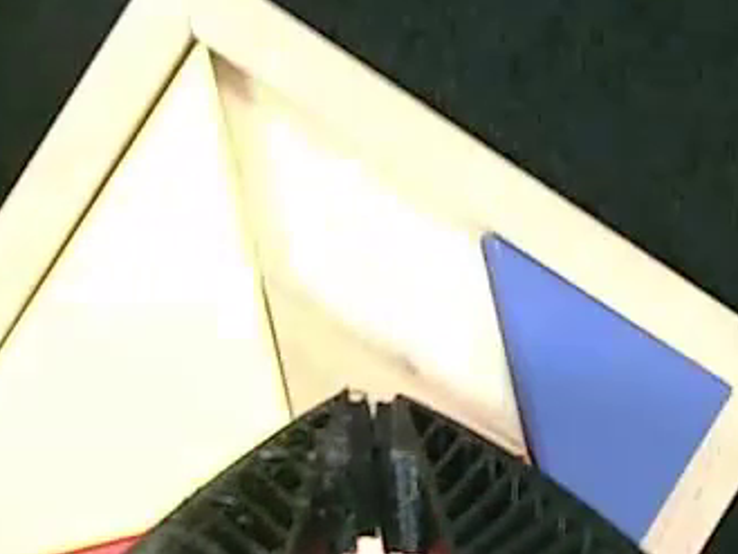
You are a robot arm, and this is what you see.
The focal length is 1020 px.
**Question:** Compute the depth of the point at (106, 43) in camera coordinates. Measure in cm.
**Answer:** 15.8 centimeters

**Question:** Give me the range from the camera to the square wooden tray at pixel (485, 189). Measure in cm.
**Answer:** 16.3 centimeters

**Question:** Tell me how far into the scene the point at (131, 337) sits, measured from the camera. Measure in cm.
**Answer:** 16.0 centimeters

